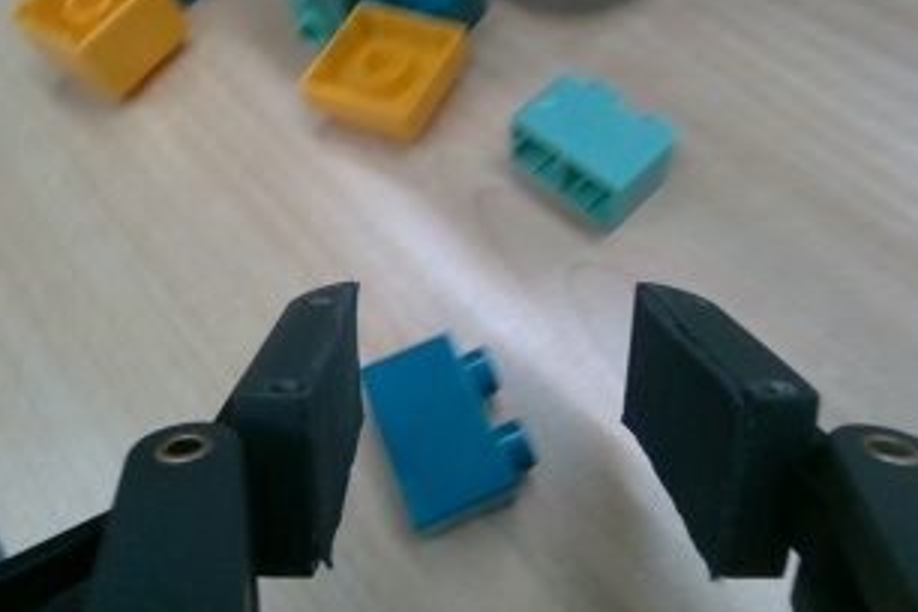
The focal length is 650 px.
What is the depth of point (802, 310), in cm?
13.3
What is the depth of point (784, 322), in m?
0.132
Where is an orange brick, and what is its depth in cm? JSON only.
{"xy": [388, 70], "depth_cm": 16.8}
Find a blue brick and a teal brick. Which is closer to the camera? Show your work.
Blue brick: pixel (454, 436), depth: about 11.4 cm
Teal brick: pixel (589, 145), depth: about 13.9 cm
Compare the depths: 11.4 < 13.9
Closer: blue brick
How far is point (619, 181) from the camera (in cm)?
13.5
